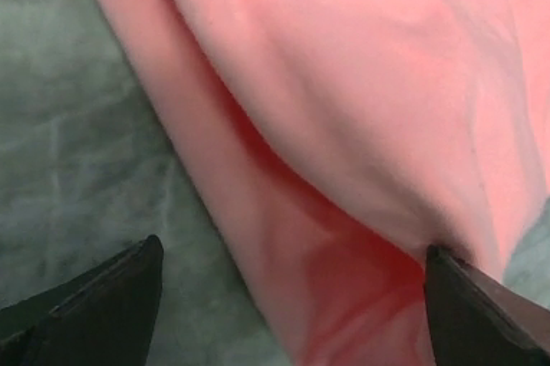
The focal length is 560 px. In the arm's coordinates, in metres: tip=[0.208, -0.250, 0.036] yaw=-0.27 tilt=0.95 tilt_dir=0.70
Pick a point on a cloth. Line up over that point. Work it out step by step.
Cloth: pixel (371, 33)
Spot straight below the gripper: (256, 242)
Gap right in the image ≈ 0.022 m
Gap up in the image ≈ 0.058 m
Image right, in the arm's axes = (cos(yaw), sin(yaw)) = (cos(-0.27), sin(-0.27)) = (0.964, -0.267)
Image up, in the arm's axes = (-sin(yaw), cos(yaw)) = (0.267, 0.964)
Move = gap right × image right + gap up × image up = 0.022 × (0.964, -0.267) + 0.058 × (0.267, 0.964) = (0.037, 0.050) m
Target = tip + move = (0.208, -0.250) + (0.037, 0.050) = (0.245, -0.200) m
Distance to move = √(0.037² + 0.050²) = 0.062 m
Lined up already (within 0.02 m)? 0.062 ≥ 0.02, so no
